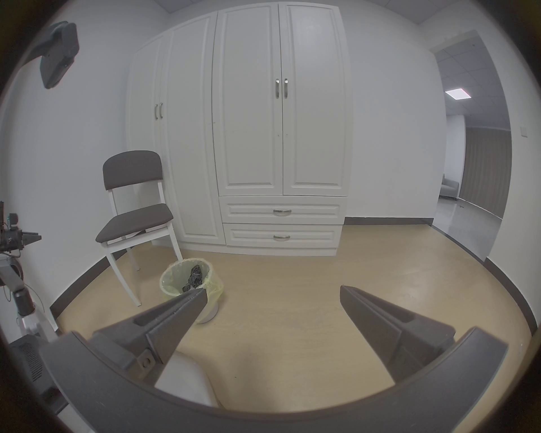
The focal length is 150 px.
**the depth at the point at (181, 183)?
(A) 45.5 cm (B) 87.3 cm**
B

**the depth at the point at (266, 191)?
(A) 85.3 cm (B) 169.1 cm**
A

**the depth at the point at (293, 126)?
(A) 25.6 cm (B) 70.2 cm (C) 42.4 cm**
B

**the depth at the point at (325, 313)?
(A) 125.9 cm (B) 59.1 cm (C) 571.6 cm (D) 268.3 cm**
B

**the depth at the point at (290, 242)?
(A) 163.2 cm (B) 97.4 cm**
B

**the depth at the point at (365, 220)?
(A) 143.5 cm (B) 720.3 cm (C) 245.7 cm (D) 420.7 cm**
A

